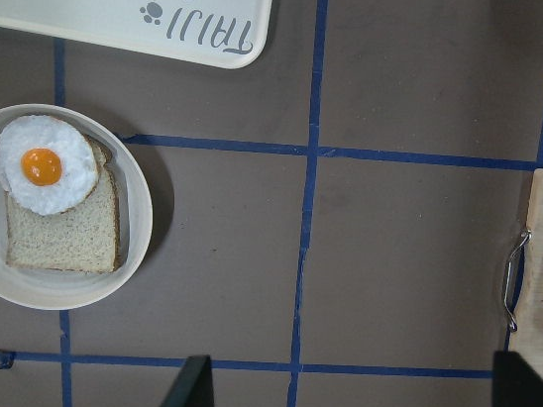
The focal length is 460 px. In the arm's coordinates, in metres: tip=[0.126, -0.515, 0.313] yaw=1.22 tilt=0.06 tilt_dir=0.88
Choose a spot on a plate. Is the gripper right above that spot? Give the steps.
Plate: at (32, 288)
Where the gripper would land: (310, 213)
Gap right in the image ≈ -0.279 m
Gap up in the image ≈ -0.066 m
Image right, in the arm's axes = (cos(yaw), sin(yaw)) = (cos(1.22), sin(1.22)) = (0.344, 0.939)
Image up, in the arm's axes = (-sin(yaw), cos(yaw)) = (-0.939, 0.344)
Move = gap right · image right + gap up · image up = -0.279 · (0.344, 0.939) + (-0.066) · (-0.939, 0.344) = (-0.034, -0.285) m
Goal = tip + move = (0.126, -0.515) + (-0.034, -0.285) = (0.092, -0.800) m
Distance to move = √((-0.034)² + (-0.285)²) = 0.287 m
Lined up (within 0.02 m)? 0.287 ≥ 0.02, so no
